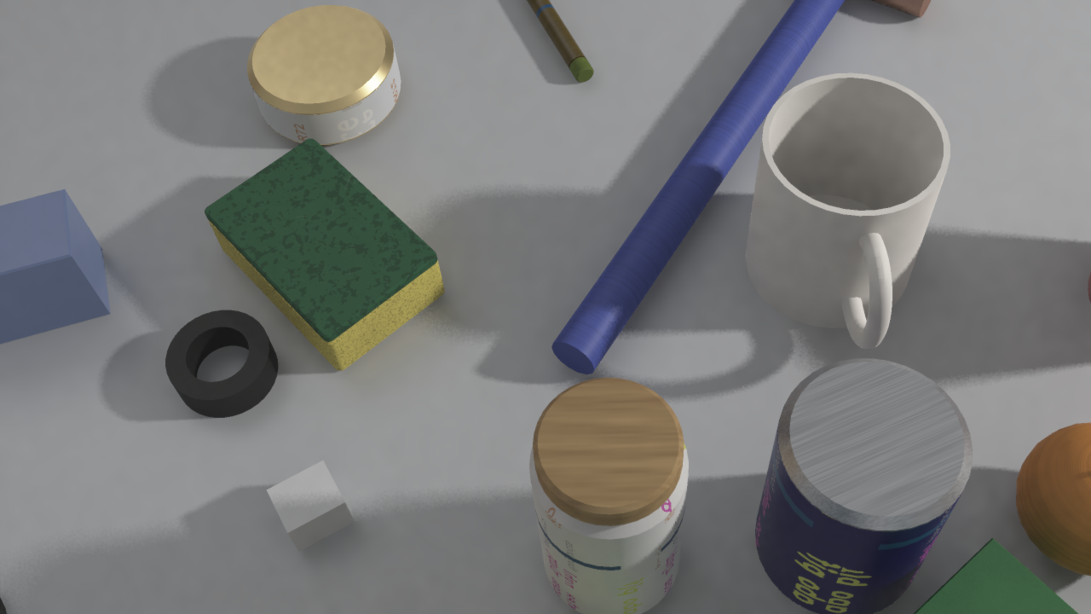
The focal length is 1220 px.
Is the jar at (609, 495) nearer the camera than the can at (325, 74), or is it the reverse? Reply in plain English. The jar is closer to the camera.
What's the camera depth reading for the mug at (851, 168)? Reply in plain English. Around 643 millimeters.
distance camera point (50, 298)
Reply in plain English. Approximately 630 millimeters.
Please report the distance between the lens and point (461, 31). Reply in plain English. Roughly 753 millimeters.
Distance of point (614, 111) from the lens? Reply in plain English. Around 712 millimeters.
